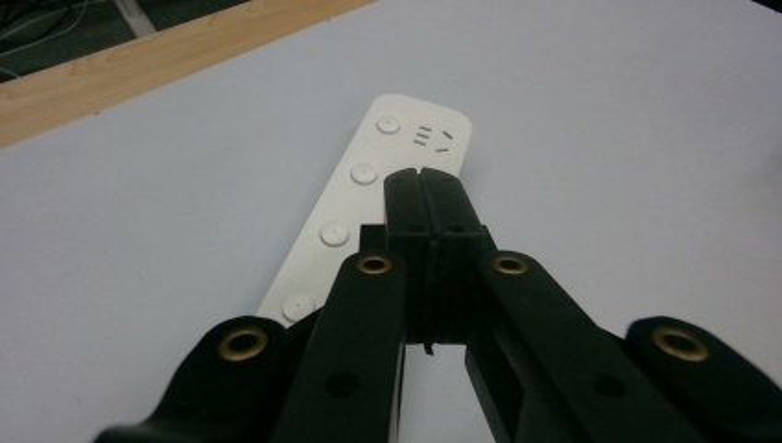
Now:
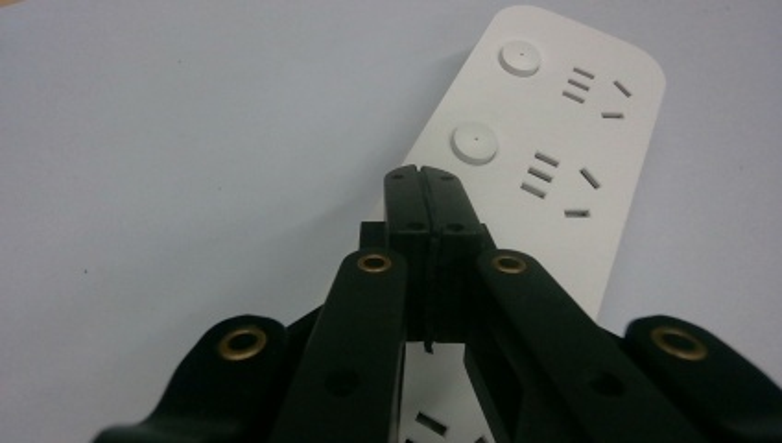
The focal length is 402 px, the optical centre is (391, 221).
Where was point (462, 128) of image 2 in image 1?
[356, 166]
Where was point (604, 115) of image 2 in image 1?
[437, 150]
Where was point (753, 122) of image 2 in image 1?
[543, 144]
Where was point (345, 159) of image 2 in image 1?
[293, 195]
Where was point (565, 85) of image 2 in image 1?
[414, 136]
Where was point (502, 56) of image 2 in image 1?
[377, 124]
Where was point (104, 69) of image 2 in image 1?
[130, 159]
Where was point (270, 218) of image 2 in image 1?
[250, 234]
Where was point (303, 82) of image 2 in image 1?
[262, 152]
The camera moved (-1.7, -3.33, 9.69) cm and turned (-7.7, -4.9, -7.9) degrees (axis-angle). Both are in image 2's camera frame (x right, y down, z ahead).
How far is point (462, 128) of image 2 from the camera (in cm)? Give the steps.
Same point in image 1: (356, 166)
Lens distortion: small
Corrected for the turn = (356, 166) rotated by (7.7, 4.9, 7.9) degrees = (402, 108)
Parallax in x = 402 - 462 = -60 px
Pixels from centre = 402 - 391 = 11 px
Depth = (focal length · move right - pixels from centre · move ahead) / parallax = (402 · (-1.7) - 11 · 9.69) / (-60) = (-683.4 - 106.59) / (-60) = -789.99 / (-60) = 13.2 cm
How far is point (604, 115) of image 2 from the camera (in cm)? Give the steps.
Same point in image 1: (437, 150)
Lens distortion: small
Corrected for the turn = (437, 150) rotated by (7.7, 4.9, 7.9) degrees = (488, 101)
Parallax in x = 488 - 604 = -116 px
Pixels from centre = 488 - 391 = 97 px
Depth = (focal length · move right - pixels from centre · move ahead) / parallax = (402 · (-1.7) - 97 · 9.69) / (-116) = (-683.4 - 939.93) / (-116) = -1623.33 / (-116) = 14.0 cm
